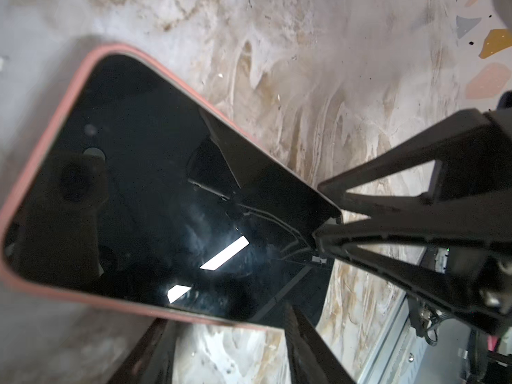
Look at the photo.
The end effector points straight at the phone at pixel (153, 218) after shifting 1.1in left and 1.6in up.
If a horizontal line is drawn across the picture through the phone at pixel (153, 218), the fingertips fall below it.
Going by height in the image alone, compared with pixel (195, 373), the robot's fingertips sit higher.
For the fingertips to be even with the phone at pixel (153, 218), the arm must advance 0.5in.
